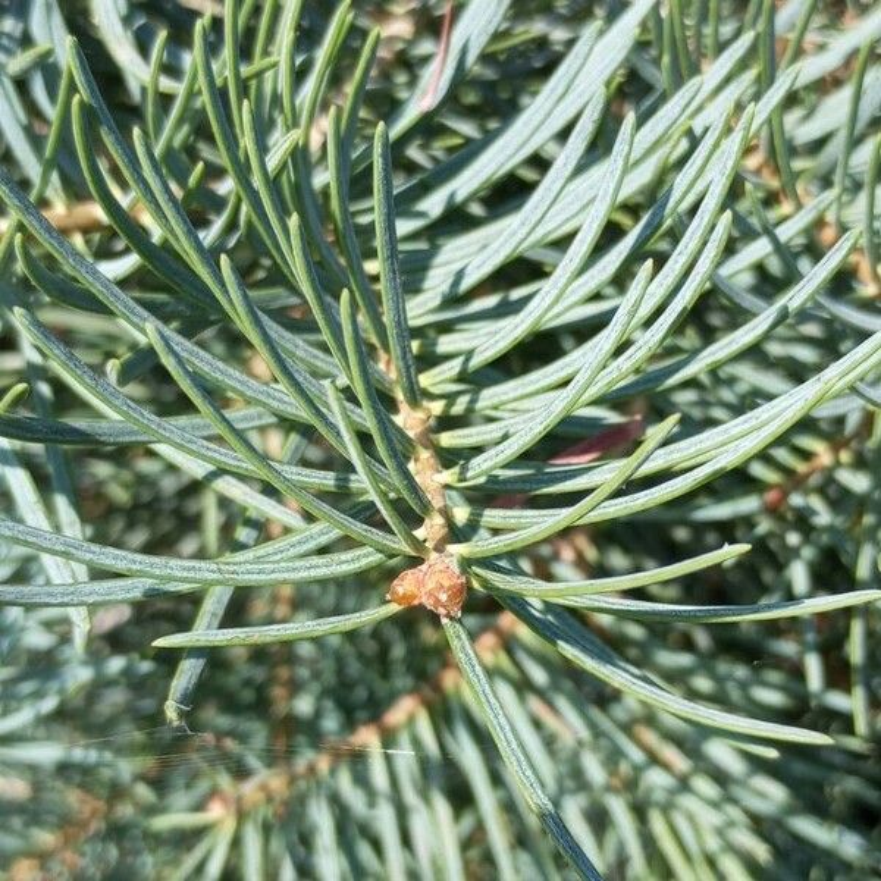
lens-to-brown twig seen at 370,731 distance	230 millimeters
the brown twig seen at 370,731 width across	3 millimeters
